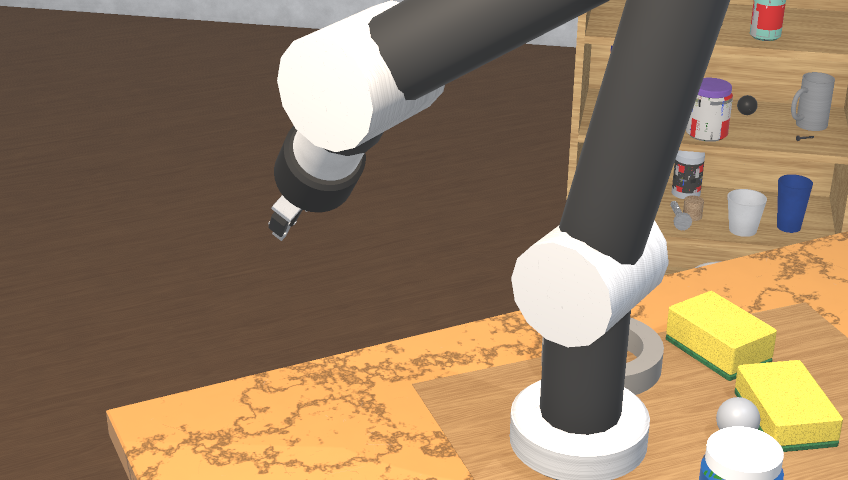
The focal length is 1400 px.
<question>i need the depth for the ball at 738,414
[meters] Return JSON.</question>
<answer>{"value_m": 1.20}</answer>
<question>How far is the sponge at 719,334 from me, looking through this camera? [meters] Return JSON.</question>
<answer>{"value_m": 1.30}</answer>
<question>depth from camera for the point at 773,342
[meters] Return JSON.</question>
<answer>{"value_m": 1.32}</answer>
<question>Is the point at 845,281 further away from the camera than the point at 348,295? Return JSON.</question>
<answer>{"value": false}</answer>
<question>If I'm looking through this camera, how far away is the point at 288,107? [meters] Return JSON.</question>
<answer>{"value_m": 1.07}</answer>
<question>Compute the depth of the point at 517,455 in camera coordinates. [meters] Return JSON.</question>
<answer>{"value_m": 1.19}</answer>
